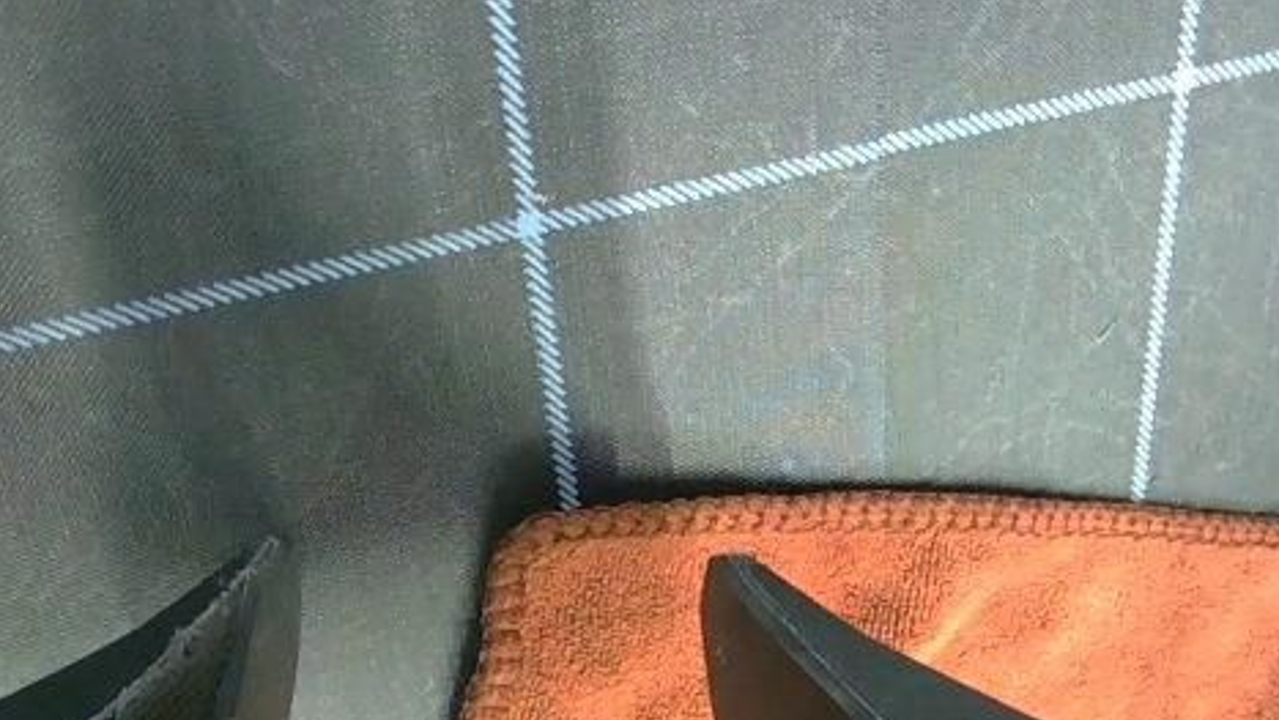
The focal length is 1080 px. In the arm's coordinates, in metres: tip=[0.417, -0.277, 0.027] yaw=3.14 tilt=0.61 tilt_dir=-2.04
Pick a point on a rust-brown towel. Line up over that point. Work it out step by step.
Rust-brown towel: at (1222, 644)
Going straight down, the gripper lands at: (475, 535)
Offset right in the image: about 0.160 m
Offset up in the image: about -0.048 m
Image right, in the arm's axes = (cos(yaw), sin(yaw)) = (cos(3.14), sin(3.14)) = (-1.000, 0.002)
Image up, in the arm's axes = (-sin(yaw), cos(yaw)) = (-0.002, -1.000)
Move = offset right * image right + offset up * image up = 0.160 * (-1.000, 0.002) + (-0.048) * (-0.002, -1.000) = (-0.160, 0.048) m
New position = tip + move = (0.417, -0.277) + (-0.160, 0.048) = (0.257, -0.229) m
Distance to move = sqrt((-0.160)^2 + 0.048^2) = 0.167 m
Lined up before the move (within 0.02 m)? 0.167 >= 0.02, so no
